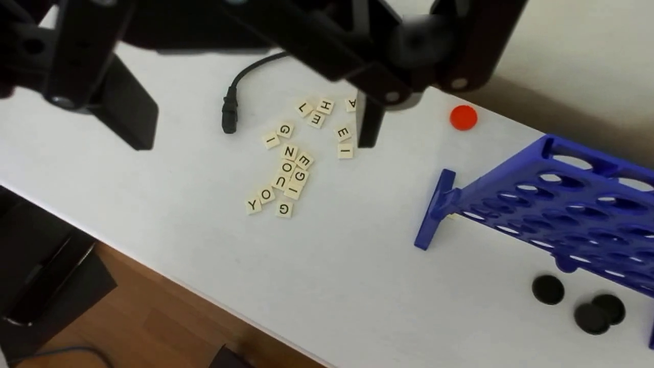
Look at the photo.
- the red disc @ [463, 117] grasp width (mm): 35
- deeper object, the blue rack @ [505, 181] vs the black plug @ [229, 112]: black plug
